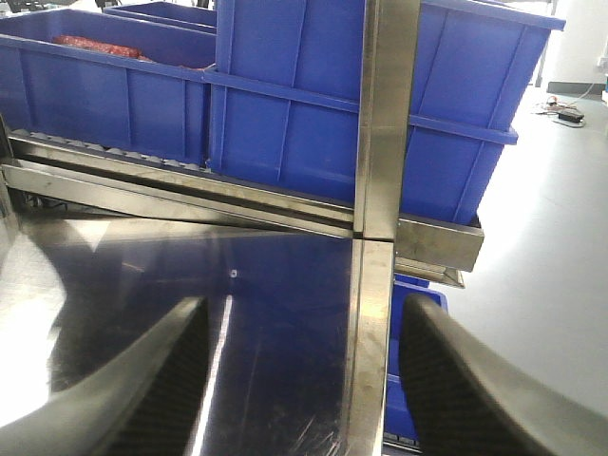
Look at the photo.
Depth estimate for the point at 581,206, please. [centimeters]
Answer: around 252.3 cm
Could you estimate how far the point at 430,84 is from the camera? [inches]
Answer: around 26.4 in
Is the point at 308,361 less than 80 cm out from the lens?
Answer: yes
